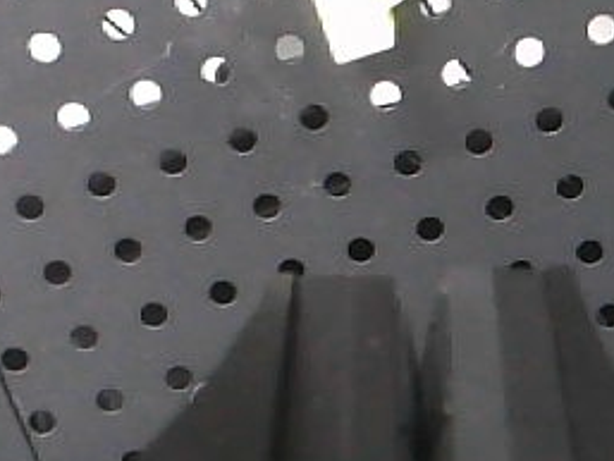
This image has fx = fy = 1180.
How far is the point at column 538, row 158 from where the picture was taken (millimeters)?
246 mm
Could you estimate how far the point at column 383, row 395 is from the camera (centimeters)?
9.5 cm
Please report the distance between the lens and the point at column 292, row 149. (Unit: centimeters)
24.8 cm
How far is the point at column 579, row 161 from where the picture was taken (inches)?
9.7 in
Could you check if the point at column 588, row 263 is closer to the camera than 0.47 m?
yes
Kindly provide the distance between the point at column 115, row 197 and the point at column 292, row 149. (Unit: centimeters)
3.8 cm
